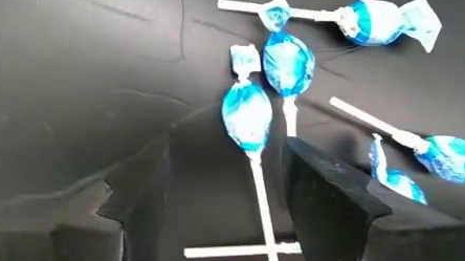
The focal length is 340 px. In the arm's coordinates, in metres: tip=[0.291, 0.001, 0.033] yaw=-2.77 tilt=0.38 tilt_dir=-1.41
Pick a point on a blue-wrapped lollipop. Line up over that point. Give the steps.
Blue-wrapped lollipop: pixel (287, 53)
Spot straight below the gripper: (210, 140)
Gap right in the image ≈ 0.029 m
Gap up in the image ≈ 0.035 m
Image right, in the arm's axes = (cos(yaw), sin(yaw)) = (cos(-2.77), sin(-2.77)) = (-0.932, -0.363)
Image up, in the arm's axes = (-sin(yaw), cos(yaw)) = (0.363, -0.932)
Move = gap right · image right + gap up · image up = 0.029 · (-0.932, -0.363) + 0.035 · (0.363, -0.932) = (-0.014, -0.043) m
New position = tip + move = (0.291, 0.001) + (-0.014, -0.043) = (0.277, -0.042) m
Distance to move = √((-0.014)² + (-0.043)²) = 0.045 m
Lined up before moving (within 0.02 m)? 0.045 ≥ 0.02, so no
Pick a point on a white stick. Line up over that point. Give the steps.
White stick: pixel (287, 248)
Spot straight below the gripper: (210, 140)
Gap right in the image ≈ 0.033 m
Gap up in the image ≈ -0.046 m
Image right, in the arm's axes = (cos(yaw), sin(yaw)) = (cos(-2.77), sin(-2.77)) = (-0.932, -0.363)
Image up, in the arm's axes = (-sin(yaw), cos(yaw)) = (0.363, -0.932)
Move = gap right · image right + gap up · image up = 0.033 · (-0.932, -0.363) + (-0.046) · (0.363, -0.932) = (-0.047, 0.031) m
New position = tip + move = (0.291, 0.001) + (-0.047, 0.031) = (0.244, 0.032) m
Distance to move = √((-0.047)² + 0.031²) = 0.056 m
Lined up before moving (within 0.02 m)? 0.056 ≥ 0.02, so no
